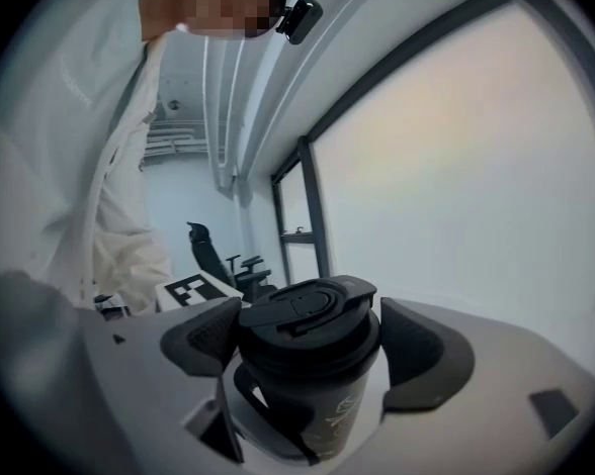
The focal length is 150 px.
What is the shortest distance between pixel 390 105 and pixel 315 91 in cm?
41.7

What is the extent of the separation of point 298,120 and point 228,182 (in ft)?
5.242

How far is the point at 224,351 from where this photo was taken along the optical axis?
0.081 metres

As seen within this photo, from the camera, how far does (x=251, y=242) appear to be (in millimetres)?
2241

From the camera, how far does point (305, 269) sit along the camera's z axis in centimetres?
156.6

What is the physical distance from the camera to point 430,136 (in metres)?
0.442

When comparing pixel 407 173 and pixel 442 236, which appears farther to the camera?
pixel 407 173

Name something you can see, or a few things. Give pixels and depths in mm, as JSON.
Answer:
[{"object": "black lid", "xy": [306, 319], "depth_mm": 88}]

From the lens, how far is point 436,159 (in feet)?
1.467

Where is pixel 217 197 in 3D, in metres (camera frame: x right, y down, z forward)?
(-1.459, -0.703, 2.545)

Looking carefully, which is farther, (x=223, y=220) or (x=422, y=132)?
(x=223, y=220)

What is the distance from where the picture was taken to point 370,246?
836mm

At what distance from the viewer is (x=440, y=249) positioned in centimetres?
48.9

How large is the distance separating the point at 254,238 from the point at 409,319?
2175 millimetres

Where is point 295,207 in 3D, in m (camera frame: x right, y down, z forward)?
(-0.018, -0.323, 1.630)

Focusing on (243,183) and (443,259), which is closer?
(443,259)

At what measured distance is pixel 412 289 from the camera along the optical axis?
24.16 inches

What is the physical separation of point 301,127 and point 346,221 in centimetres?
74.4
